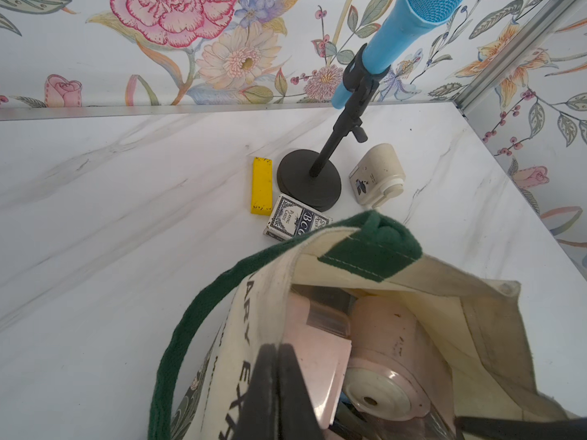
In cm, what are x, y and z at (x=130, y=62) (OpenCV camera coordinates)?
(-23.8, -21.5, 37.6)

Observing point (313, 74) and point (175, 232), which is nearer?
point (175, 232)

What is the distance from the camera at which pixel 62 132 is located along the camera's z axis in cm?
35.8

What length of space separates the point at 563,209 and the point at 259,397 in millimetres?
849

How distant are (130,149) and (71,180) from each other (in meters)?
0.082

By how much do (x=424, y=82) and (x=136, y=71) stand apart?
2.052ft

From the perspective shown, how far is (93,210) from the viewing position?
330 millimetres

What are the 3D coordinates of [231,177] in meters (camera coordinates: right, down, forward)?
(-0.096, -0.061, 0.414)

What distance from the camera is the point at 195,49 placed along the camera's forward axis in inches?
15.51

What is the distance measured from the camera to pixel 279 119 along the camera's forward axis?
0.501 meters

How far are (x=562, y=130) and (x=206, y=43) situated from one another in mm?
760

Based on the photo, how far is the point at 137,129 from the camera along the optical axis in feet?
1.300

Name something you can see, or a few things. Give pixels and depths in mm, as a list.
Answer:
- flat yellow bar (262,184): 411 mm
- black stand (309,180): 441 mm
- playing-card box (295,219): 397 mm

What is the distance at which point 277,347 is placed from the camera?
0.092m

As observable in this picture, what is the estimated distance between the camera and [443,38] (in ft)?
1.850

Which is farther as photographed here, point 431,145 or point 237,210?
point 431,145

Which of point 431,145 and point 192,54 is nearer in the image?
point 192,54

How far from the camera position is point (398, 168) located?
1.394 ft
